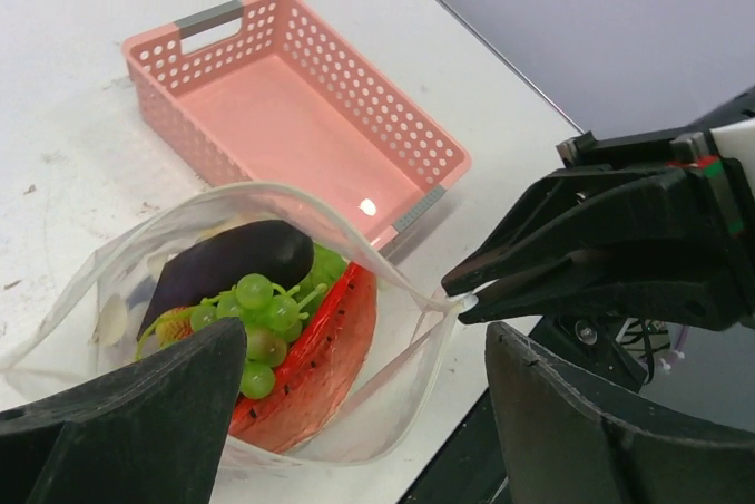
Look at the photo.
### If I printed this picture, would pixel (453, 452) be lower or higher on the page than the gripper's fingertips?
lower

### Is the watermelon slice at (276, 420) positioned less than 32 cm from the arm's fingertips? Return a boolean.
true

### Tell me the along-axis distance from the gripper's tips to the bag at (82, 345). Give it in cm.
11.3 cm

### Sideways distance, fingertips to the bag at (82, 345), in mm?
left: 233 mm

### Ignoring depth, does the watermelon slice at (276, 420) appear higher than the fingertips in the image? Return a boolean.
false

